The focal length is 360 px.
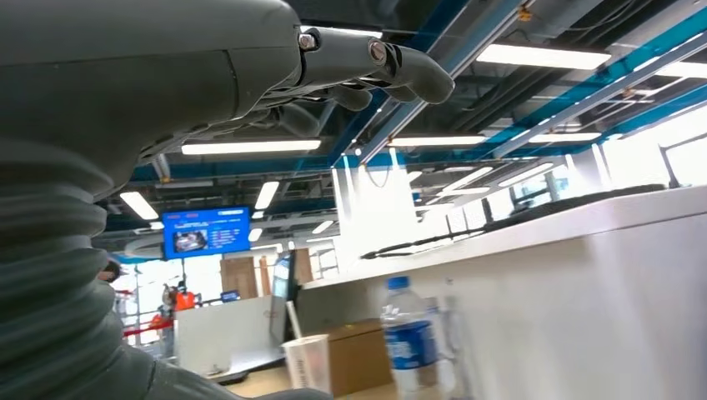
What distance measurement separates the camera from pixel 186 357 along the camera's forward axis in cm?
125.4

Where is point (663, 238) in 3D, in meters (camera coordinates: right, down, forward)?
(0.156, 0.018, 0.182)

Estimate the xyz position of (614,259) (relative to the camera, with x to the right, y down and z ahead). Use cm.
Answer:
(12.8, 2.8, 17.6)

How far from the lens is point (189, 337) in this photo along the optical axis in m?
1.287

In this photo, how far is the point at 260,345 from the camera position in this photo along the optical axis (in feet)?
4.346

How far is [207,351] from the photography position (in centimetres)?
127.7

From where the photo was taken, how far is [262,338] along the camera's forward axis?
1.339 metres

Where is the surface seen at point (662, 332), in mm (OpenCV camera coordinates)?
(143, 61, 167)

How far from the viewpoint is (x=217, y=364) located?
4.146 ft

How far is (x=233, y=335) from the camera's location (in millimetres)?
1322

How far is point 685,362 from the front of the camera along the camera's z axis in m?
0.163

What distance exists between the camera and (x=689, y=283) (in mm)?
176
